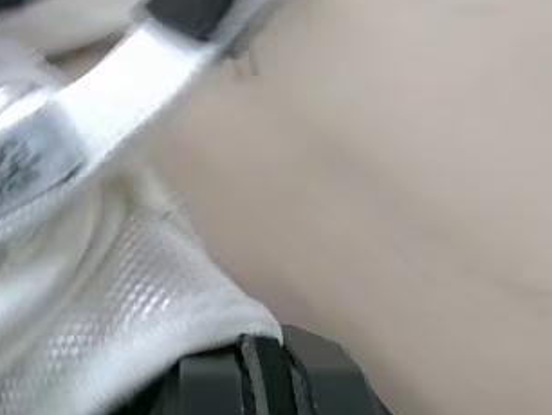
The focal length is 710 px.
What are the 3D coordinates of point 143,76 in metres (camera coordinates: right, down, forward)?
(-0.015, -0.015, 0.082)

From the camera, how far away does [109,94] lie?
0.081 m

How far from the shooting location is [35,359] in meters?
0.076

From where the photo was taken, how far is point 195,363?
0.250 ft

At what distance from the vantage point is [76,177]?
0.076 meters

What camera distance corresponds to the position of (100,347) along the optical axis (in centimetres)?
7.7

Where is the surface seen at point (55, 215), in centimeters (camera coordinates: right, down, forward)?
(-2.5, 0.1, 7.6)

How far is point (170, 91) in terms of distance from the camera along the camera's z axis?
0.079 meters

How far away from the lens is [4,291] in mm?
75

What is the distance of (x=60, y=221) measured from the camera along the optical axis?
0.255ft

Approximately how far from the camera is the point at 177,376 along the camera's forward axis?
0.242 ft

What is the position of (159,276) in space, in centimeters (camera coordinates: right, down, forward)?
(-1.4, 0.8, 8.4)
